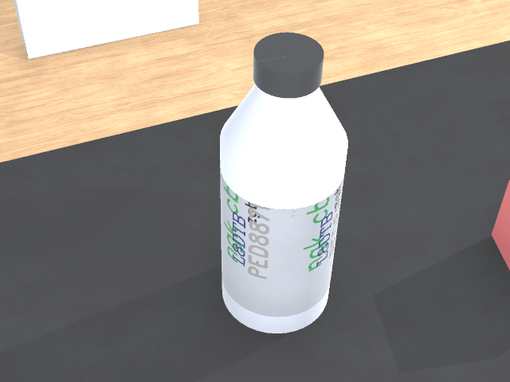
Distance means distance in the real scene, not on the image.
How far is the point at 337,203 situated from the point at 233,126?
0.065 meters

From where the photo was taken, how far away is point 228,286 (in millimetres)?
439

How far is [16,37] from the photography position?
5.642 feet

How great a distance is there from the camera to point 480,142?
0.558m

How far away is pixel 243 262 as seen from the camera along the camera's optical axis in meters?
0.411

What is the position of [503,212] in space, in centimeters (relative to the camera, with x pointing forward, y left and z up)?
(47.7, -14.4, -1.2)

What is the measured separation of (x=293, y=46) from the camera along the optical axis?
354 millimetres

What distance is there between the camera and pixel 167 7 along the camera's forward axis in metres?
1.705

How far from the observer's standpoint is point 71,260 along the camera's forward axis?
1.567 feet

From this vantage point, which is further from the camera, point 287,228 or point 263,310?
point 263,310

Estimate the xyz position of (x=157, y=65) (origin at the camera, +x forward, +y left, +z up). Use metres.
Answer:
(1.660, 0.196, 0.253)

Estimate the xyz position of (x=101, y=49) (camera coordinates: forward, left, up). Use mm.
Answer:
(1695, 315, 291)

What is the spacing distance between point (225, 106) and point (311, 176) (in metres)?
1.219

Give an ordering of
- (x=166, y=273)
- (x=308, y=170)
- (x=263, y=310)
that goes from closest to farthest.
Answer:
(x=308, y=170) < (x=263, y=310) < (x=166, y=273)

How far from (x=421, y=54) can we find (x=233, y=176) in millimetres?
1401

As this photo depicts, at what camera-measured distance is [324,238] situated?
403 millimetres

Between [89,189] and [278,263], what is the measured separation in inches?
6.62

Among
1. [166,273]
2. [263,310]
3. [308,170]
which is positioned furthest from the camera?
[166,273]

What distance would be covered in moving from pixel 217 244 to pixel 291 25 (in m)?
1.345

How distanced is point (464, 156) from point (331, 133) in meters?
0.207

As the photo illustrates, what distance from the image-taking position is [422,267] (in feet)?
1.572
